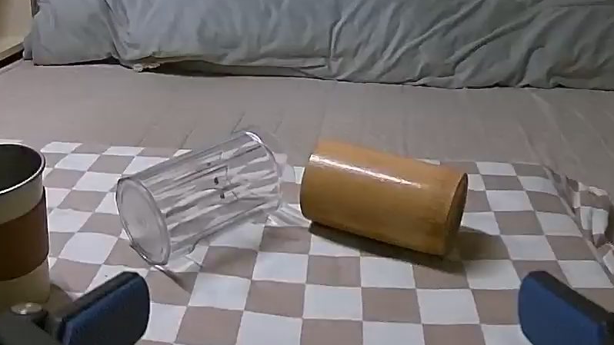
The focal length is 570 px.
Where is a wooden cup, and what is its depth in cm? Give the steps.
Position in the image: (354, 189)
Opposite edges: (372, 238), (392, 154)
Apparent size = sqrt((392 - 372)^2 + (238 - 154)^2) = 86 px
Real size ≈ 6.6 cm
Depth = focal length * real size / apparent size = 570 * 6.6 / 86 = 43.7 cm
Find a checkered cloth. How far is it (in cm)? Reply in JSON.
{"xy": [281, 324], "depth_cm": 36.0}
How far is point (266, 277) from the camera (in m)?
0.407
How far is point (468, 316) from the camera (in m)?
0.370
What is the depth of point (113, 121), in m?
0.875
